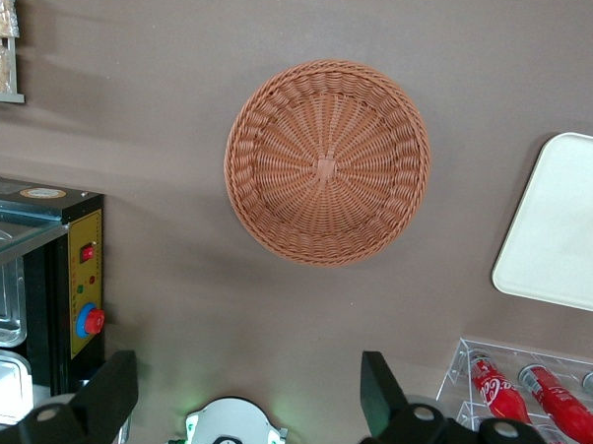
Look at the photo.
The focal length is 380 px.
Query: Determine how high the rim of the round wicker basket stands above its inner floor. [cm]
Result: 4
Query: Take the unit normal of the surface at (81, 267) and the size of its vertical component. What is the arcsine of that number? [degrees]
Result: 1
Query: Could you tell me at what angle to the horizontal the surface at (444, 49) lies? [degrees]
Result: 0
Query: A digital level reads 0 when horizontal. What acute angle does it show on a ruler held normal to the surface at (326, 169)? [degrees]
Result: 88
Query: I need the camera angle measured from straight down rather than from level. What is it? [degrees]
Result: 15
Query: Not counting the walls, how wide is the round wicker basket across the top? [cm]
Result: 27
